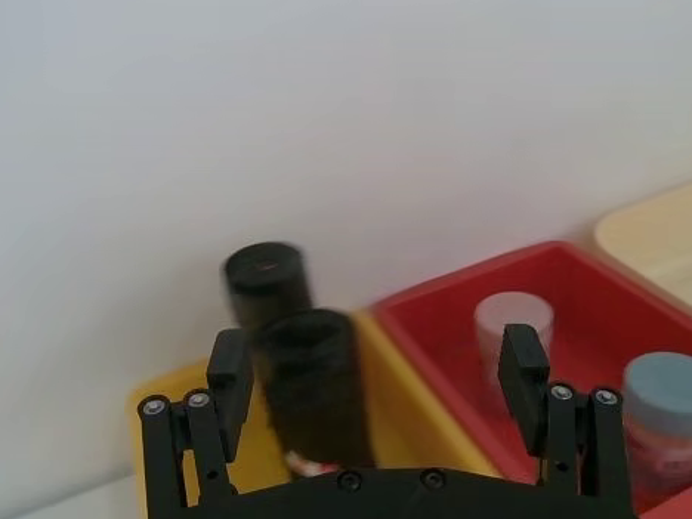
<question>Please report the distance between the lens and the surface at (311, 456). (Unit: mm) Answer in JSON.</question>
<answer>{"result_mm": 279}</answer>
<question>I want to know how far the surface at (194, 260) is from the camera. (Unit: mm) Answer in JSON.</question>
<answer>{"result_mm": 389}</answer>
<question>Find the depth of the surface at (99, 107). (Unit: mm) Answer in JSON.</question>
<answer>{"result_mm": 338}</answer>
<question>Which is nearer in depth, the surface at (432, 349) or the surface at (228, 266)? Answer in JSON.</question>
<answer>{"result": "surface at (228, 266)"}</answer>
